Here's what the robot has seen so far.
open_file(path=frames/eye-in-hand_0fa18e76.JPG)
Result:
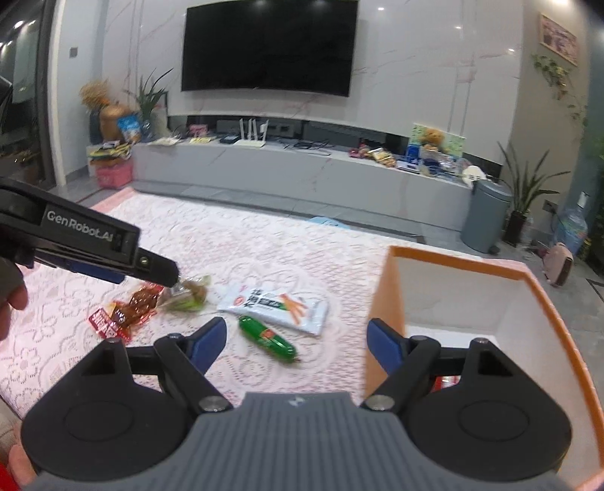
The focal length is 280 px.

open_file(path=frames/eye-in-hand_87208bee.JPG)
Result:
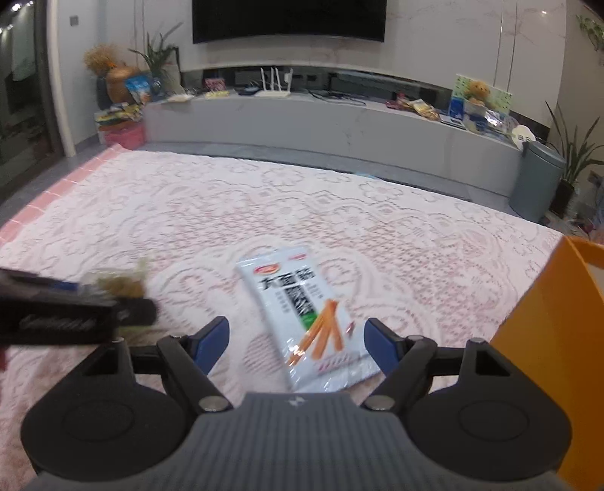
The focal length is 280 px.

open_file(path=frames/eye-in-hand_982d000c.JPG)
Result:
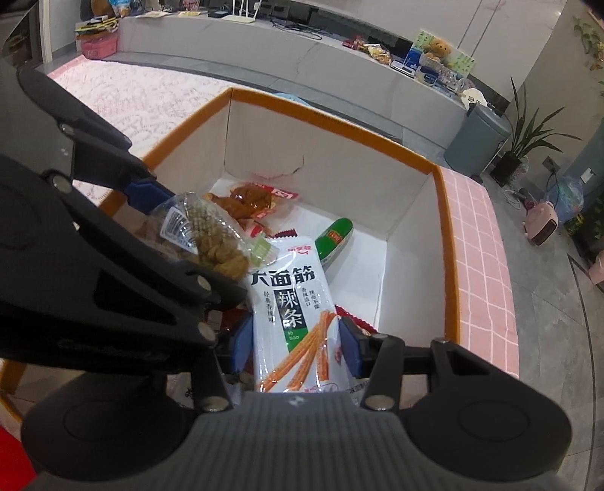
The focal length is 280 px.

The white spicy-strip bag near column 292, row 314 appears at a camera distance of 14 centimetres.
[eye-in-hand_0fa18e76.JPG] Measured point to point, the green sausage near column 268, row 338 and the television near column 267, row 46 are 184 centimetres apart.
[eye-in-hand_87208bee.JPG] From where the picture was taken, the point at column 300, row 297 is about 21 centimetres away.
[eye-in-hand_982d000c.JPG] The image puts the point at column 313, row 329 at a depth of 14 centimetres.
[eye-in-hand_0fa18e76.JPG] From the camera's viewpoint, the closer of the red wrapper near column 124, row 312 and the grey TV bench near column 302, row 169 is the red wrapper.
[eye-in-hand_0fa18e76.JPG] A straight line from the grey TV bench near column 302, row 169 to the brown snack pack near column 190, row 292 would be 149 centimetres long.
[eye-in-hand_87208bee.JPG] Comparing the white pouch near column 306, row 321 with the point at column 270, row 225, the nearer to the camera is the white pouch near column 306, row 321.
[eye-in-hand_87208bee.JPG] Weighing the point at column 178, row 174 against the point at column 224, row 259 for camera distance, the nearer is the point at column 224, row 259.
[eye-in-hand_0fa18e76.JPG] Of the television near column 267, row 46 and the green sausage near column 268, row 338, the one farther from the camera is the television.
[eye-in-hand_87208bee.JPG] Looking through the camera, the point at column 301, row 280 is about 23 centimetres away.
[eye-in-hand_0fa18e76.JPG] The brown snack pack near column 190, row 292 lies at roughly 34 centimetres from the camera.
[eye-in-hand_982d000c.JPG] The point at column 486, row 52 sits 110 centimetres from the camera.
